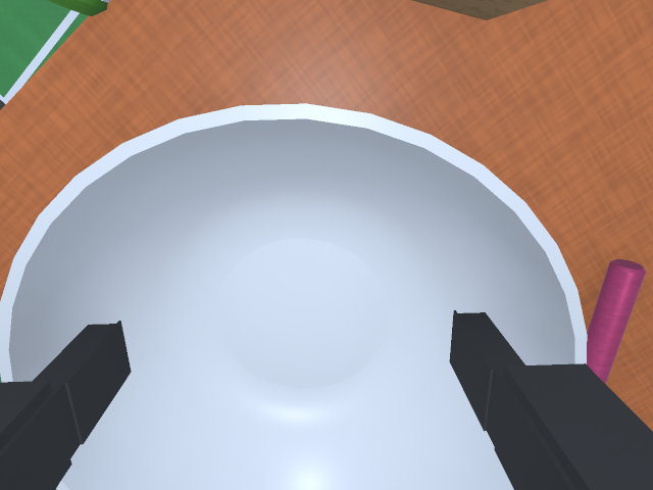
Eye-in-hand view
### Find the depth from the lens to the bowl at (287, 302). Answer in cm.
15.6

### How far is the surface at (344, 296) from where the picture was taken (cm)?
15.5

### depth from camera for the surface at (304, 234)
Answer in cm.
14.7

